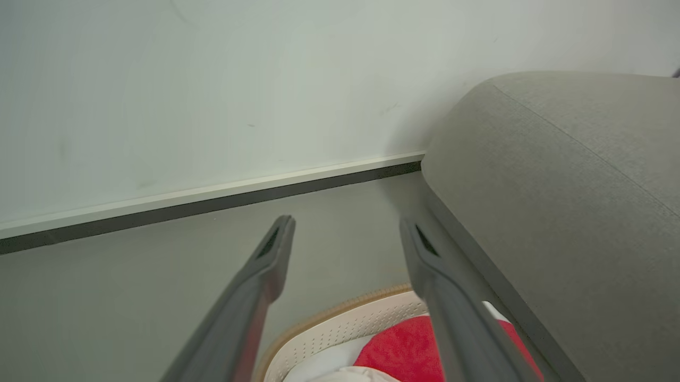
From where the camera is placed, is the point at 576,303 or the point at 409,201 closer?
the point at 576,303

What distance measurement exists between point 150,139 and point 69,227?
245 millimetres

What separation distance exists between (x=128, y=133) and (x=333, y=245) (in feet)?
1.326

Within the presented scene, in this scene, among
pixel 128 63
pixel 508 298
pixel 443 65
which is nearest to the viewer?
pixel 128 63

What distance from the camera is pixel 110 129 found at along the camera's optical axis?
1.224ft

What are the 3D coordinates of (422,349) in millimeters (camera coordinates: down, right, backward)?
(193, 107, -333)

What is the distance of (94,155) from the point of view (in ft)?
1.278

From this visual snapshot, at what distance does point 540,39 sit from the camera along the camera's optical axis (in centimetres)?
57.4

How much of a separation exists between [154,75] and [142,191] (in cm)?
22.4

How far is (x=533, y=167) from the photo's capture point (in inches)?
14.22

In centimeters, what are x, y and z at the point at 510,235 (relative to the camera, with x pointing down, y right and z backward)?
(5.2, 27.0, -40.3)

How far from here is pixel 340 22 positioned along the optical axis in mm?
395

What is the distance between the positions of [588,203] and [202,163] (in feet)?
1.950

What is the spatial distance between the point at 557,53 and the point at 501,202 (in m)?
0.523

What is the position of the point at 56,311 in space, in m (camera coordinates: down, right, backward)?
(0.175, -0.455, -0.387)

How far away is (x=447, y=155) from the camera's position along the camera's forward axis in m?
0.497

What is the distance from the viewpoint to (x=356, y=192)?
670 mm

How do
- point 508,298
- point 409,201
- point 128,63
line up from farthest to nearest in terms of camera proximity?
point 409,201
point 508,298
point 128,63

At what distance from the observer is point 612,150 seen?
1.007ft

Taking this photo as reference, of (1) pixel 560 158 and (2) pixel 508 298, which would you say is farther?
(2) pixel 508 298

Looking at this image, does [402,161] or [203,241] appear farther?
[402,161]

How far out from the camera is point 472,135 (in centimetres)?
44.3
